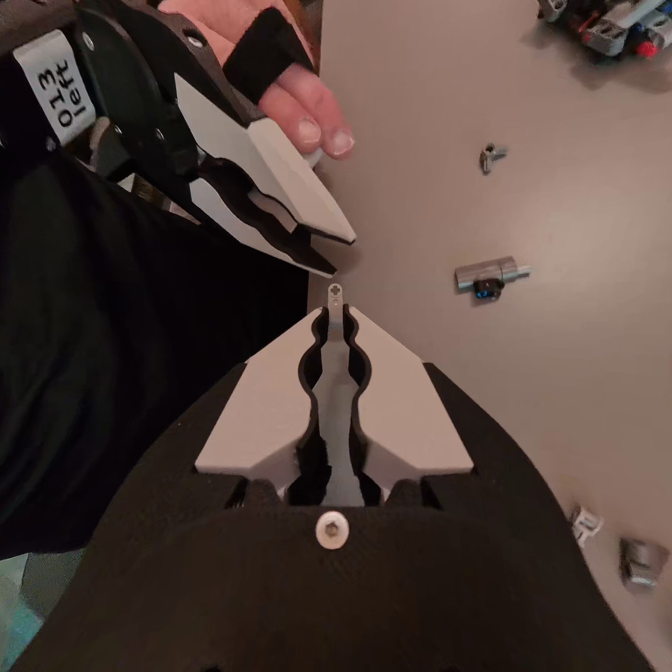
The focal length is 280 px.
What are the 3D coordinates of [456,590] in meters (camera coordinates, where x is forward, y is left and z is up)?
(0.043, -0.018, -0.039)

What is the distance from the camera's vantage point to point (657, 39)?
0.507ft

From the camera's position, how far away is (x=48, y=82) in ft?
0.426

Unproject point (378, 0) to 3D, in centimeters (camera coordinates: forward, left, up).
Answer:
(26.1, -4.0, 31.0)

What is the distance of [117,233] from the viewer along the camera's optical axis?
214 millimetres

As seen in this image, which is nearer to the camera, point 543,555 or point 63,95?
point 543,555

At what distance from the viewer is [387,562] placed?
0.150 feet

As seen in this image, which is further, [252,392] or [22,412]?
[22,412]

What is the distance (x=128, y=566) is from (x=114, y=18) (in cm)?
20.7

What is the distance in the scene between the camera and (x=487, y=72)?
0.200 m

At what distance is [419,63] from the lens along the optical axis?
0.228 metres

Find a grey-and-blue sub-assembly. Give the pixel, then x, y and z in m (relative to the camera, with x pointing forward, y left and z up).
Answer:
(487, 278), at (0.169, -0.091, 0.034)

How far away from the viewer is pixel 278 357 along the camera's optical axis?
97 millimetres

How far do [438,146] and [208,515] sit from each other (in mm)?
252

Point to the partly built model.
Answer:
[610, 29]

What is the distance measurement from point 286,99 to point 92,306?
0.176 metres

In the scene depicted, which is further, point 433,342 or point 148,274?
point 148,274

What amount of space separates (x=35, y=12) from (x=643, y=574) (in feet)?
1.180

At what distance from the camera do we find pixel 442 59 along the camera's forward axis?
219mm
